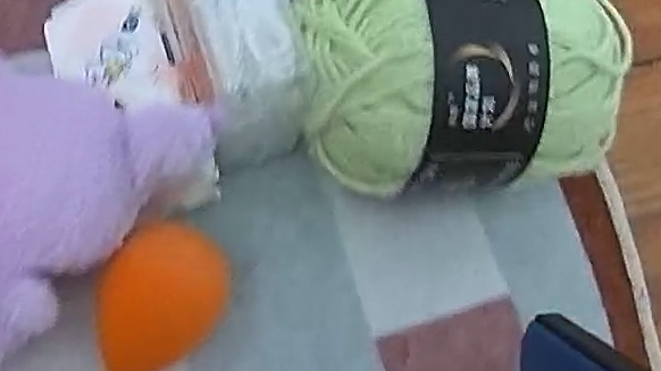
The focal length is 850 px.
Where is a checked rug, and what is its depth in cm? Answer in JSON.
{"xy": [348, 286], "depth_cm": 29.3}
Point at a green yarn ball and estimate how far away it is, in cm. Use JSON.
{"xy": [462, 76], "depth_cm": 25.4}
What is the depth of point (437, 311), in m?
0.29
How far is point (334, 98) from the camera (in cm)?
26.0
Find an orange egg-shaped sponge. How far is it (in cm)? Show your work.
Location: (161, 297)
Opposite edges: (102, 360), (211, 240)
Span in the image = √((211 - 102)² + (360 - 240)²) = 162 px
Real span ≈ 5.1 cm
Distance from the camera = focal length × real span / span in the image = 850 × 5.1 / 162 = 26.8 cm
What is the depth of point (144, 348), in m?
0.25
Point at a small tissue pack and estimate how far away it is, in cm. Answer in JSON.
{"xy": [110, 38], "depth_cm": 29.8}
